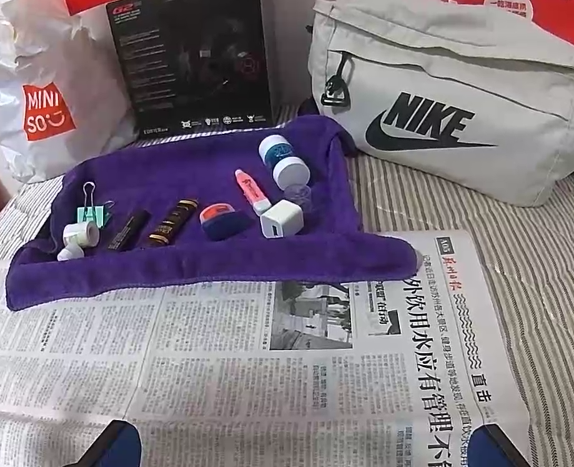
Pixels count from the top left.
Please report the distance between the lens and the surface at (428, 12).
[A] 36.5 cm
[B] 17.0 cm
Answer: A
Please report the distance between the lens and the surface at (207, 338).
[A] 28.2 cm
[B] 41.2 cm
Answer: A
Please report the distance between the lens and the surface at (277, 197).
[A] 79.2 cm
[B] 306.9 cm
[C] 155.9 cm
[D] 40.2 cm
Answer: D
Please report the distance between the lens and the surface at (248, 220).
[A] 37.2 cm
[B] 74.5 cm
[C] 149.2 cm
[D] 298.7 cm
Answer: A
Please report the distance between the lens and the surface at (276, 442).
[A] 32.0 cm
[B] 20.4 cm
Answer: B
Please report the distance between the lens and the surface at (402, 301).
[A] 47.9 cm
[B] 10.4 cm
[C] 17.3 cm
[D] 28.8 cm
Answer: D
